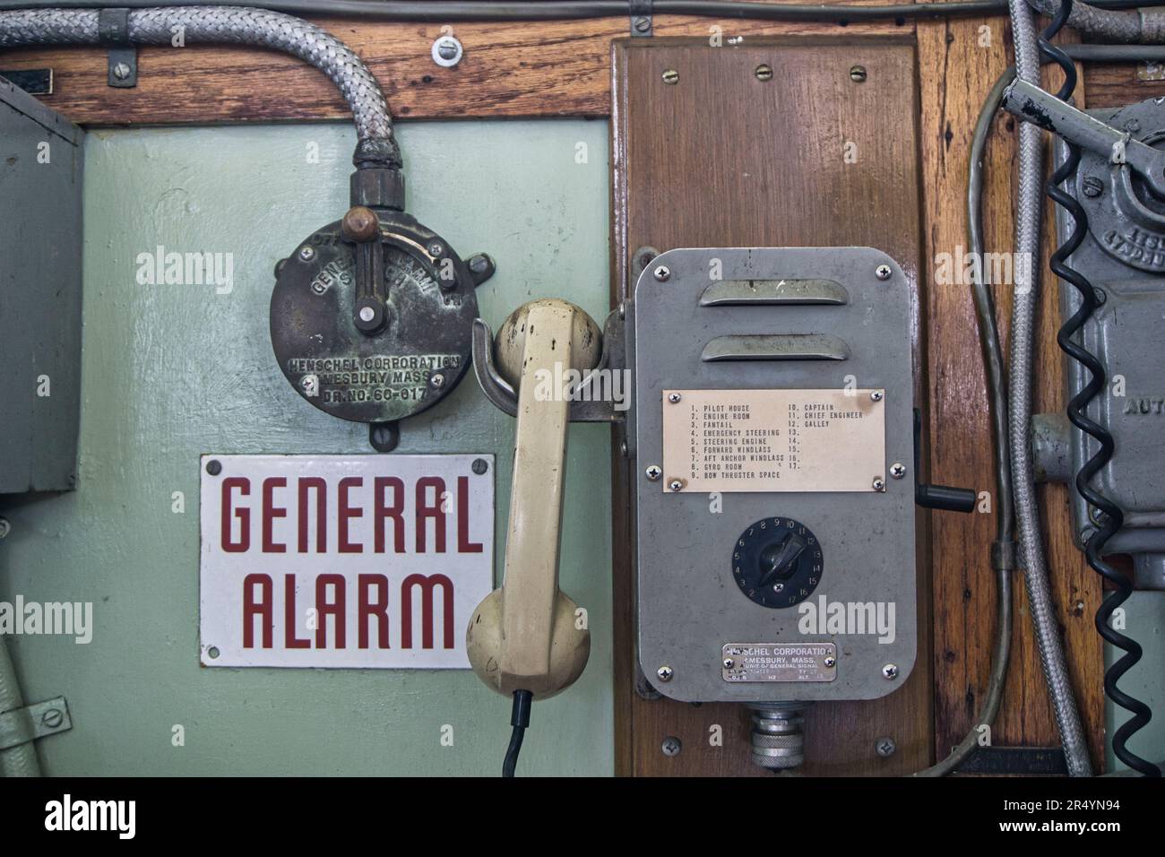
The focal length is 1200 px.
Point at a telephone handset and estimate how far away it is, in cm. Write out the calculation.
Pixel: (529, 589)
Endpoints: (515, 753), (550, 298)
Apparent size = √((550 − 515)² + (753 − 298)²) = 456 px
True size ≈ 26.0 cm
Distance = focal length × true size / apparent size = 1200 × 26.0 / 456 = 68.4 cm
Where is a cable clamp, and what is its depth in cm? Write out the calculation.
Pixel: (117, 47)
Endpoints: (109, 10), (126, 88)
Apparent size = √((126 − 109)² + (88 − 10)²) = 80 px
True size ≈ 5.4 cm
Distance = focal length × true size / apparent size = 1200 × 5.4 / 80 = 81.0 cm
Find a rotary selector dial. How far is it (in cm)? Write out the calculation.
Pixel: (777, 562)
Endpoints: (737, 583), (818, 541)
Apparent size = √((818 − 737)² + (583 − 541)²) = 91 px
True size ≈ 5.1 cm
Distance = focal length × true size / apparent size = 1200 × 5.1 / 91 = 67.3 cm
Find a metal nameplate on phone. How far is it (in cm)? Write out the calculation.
Pixel: (772, 438)
Endpoints: (663, 441), (884, 438)
Apparent size = √((884 − 663)² + (441 − 438)²) = 221 px
True size ≈ 12.4 cm
Distance = focal length × true size / apparent size = 1200 × 12.4 / 221 = 67.3 cm
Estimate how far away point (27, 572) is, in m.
0.81
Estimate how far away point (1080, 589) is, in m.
0.77
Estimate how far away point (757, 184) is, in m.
0.79
